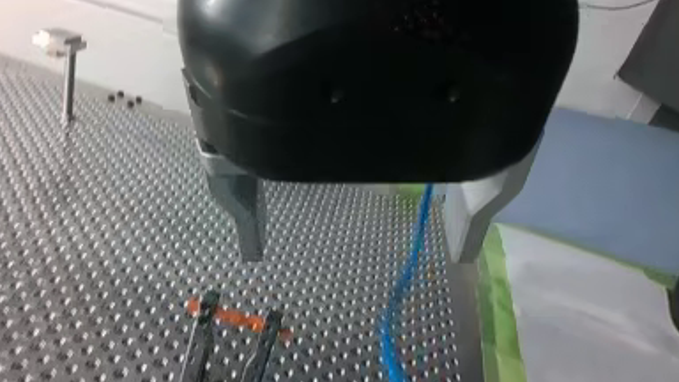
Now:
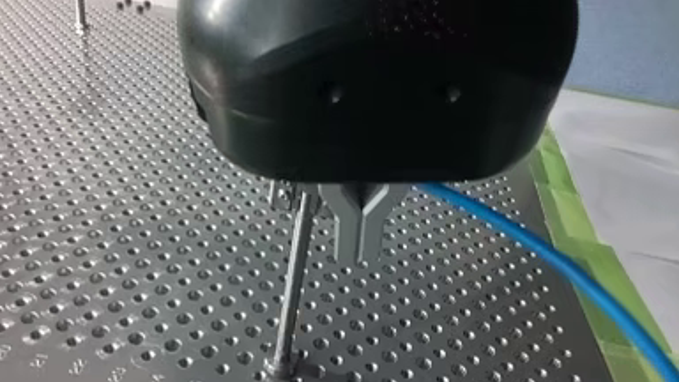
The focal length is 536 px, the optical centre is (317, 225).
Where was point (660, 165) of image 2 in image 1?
[612, 331]
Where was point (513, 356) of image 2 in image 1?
out of view
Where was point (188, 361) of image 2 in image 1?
out of view
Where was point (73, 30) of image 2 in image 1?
[58, 120]
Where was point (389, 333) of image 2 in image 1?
out of view
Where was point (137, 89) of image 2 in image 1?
[104, 193]
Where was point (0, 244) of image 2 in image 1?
out of view
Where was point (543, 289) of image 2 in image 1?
out of view
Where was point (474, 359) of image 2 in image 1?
out of view
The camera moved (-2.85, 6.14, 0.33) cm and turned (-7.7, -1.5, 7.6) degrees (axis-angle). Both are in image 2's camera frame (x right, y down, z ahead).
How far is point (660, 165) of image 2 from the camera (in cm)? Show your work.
Match in image 1: (612, 331)
Lens distortion: small
Without the rotation = (612, 331) rotated by (7.7, 1.5, -7.6) degrees = (633, 218)
Parallax in y = 218 − 165 = 53 px
Pixels from centre = 218 − 225 = -7 px
Depth = (focal length × move down − pixels from centre × move ahead) ÷ parallax = (536 × 6.14 − (-7) × 0.33) ÷ 53 = (3291.04 − (-2.31)) ÷ 53 = 3293.35 ÷ 53 = 62.1 cm
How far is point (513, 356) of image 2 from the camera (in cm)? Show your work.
Match in image 1: out of view, so can't triangulate
Estimated depth ≈ 32.4 cm
